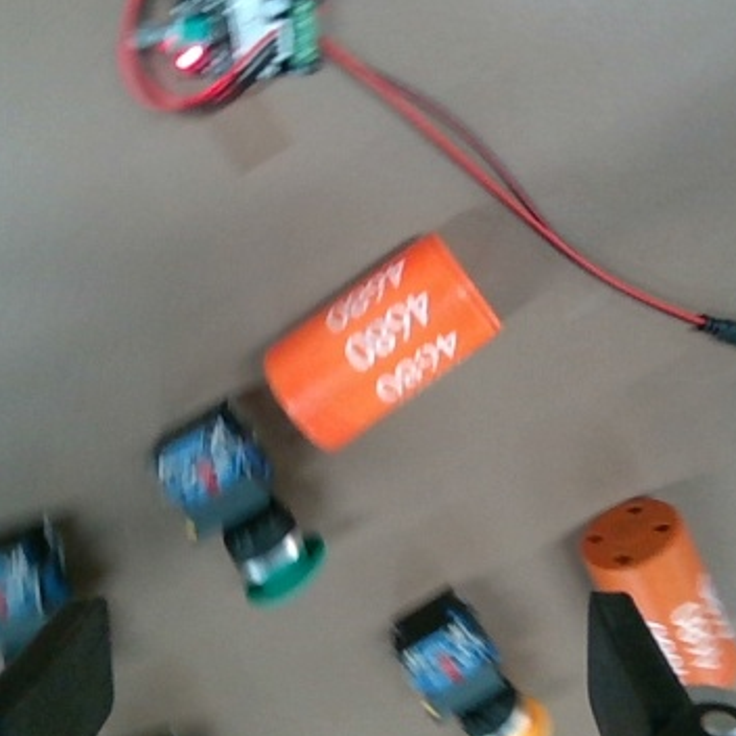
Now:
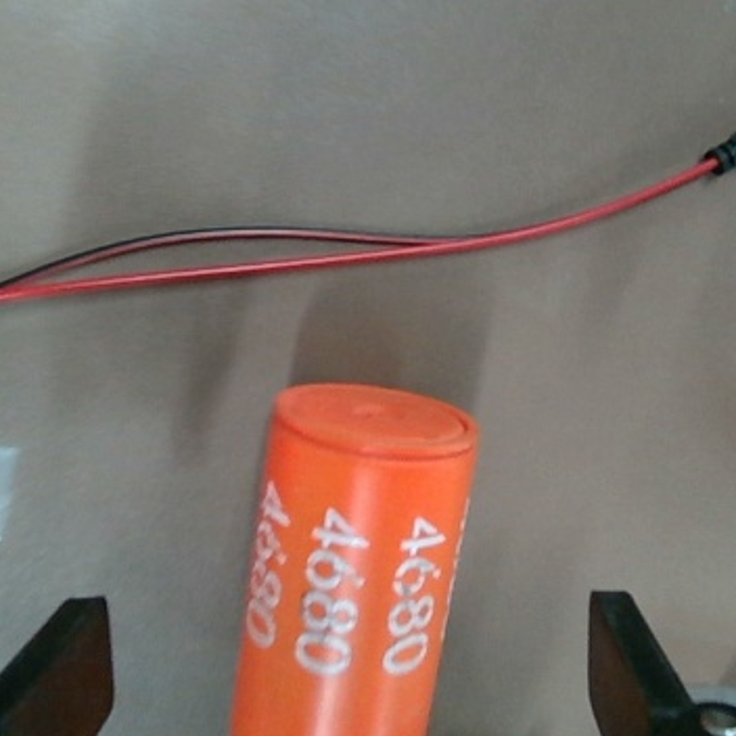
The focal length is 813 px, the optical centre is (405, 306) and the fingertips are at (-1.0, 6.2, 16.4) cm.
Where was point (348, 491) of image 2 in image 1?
[440, 293]
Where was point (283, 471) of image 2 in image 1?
[416, 261]
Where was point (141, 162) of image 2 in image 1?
[471, 79]
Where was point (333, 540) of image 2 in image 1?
[413, 308]
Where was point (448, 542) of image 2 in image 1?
[451, 359]
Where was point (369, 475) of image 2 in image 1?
[455, 296]
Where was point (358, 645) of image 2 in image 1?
[378, 365]
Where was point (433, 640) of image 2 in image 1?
[402, 398]
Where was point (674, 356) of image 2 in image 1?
[601, 394]
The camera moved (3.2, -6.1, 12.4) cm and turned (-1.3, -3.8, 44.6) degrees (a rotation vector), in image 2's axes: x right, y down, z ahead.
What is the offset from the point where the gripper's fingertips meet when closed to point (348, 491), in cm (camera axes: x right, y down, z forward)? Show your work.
Match in image 1: (440, 293)
Lens distortion: small
Without the rotation = (440, 293) rotated by (1.3, 3.8, -44.6) degrees = (463, 235)
Parallax in y = 235 − 491 = -256 px
Pixels from centre = 235 − 306 = -71 px
Depth = (focal length × move down − pixels from centre × move ahead) ÷ parallax = (813 × (-6.1) − (-71) × 12.4) ÷ (-256) = (-4959.3 − (-880.4)) ÷ (-256) = -4078.9 ÷ (-256) = 15.9 cm
Right of the camera = (x − centre x) × depth ÷ focal length = (348 − 405) × 15.9 ÷ 813 = -1.1 cm
Down from the camera = (y − centre y) × depth ÷ focal length = (491 − 306) × 15.9 ÷ 813 = 3.6 cm
From the fingertips = (right, down, depth) − fingertips = (-1.1, 3.6, 15.9) − (-1.0, 6.2, 16.4) = (-0.1, -2.6, -0.5) cm
Between the fingers? no
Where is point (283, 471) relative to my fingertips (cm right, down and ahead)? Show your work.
Match in image 1: (416, 261)
Lens distortion: small
Without the rotation = (416, 261) rotated by (1.3, 3.8, -44.6) degrees = (423, 229)
Parallax in y = 229 − 471 = -242 px
Pixels from centre = 229 − 306 = -77 px
Depth = (focal length × move down − pixels from centre × move ahead) ÷ parallax = (813 × (-6.1) − (-77) × 12.4) ÷ (-242) = (-4959.3 − (-954.8)) ÷ (-242) = -4004.5 ÷ (-242) = 16.5 cm
Right of the camera = (x − centre x) × depth ÷ focal length = (283 − 405) × 16.5 ÷ 813 = -2.5 cm
Down from the camera = (y − centre y) × depth ÷ focal length = (471 − 306) × 16.5 ÷ 813 = 3.3 cm
From the fingertips = (right, down, depth) − fingertips = (-2.5, 3.3, 16.5) − (-1.0, 6.2, 16.4) = (-1.5, -2.9, 0.1) cm
Between the fingers? no
